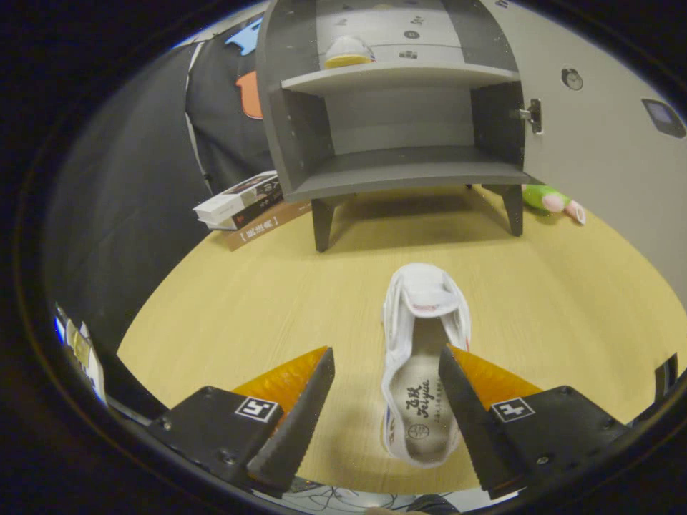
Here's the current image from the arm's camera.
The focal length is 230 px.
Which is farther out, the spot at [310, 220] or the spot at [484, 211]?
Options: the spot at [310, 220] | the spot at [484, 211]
the spot at [310, 220]
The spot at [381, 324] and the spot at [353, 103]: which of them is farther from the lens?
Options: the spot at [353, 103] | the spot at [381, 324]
the spot at [353, 103]
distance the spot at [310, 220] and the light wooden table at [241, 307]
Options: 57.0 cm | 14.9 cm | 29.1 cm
29.1 cm
